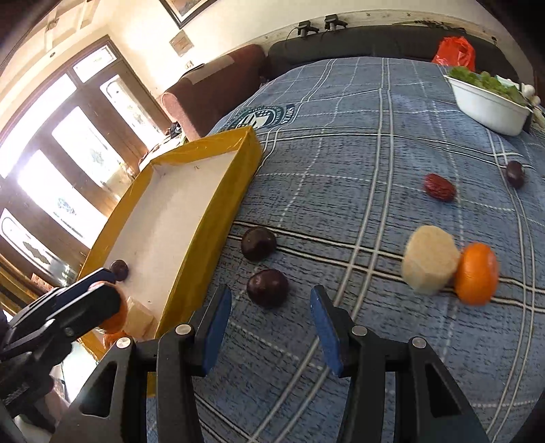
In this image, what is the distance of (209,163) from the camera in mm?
303

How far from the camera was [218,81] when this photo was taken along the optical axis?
1113 mm

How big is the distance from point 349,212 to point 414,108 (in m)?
0.21

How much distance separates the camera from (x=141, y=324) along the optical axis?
0.16m

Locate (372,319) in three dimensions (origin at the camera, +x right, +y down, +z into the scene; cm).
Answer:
(6.4, 5.2, 11.1)

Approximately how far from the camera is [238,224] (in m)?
0.21

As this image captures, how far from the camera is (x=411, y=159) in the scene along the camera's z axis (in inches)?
6.31

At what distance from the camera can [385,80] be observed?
0.950 feet

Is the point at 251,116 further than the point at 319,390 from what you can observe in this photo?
Yes

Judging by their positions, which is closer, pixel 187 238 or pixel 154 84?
pixel 187 238

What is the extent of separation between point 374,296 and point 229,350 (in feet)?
0.35

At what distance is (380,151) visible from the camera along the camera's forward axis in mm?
183

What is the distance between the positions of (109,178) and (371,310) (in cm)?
327.1

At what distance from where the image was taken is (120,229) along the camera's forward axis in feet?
0.94

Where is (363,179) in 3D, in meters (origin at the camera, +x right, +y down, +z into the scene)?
(0.087, -0.051, 0.174)

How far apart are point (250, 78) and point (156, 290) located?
1659 mm

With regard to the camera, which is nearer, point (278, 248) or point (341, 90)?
point (278, 248)
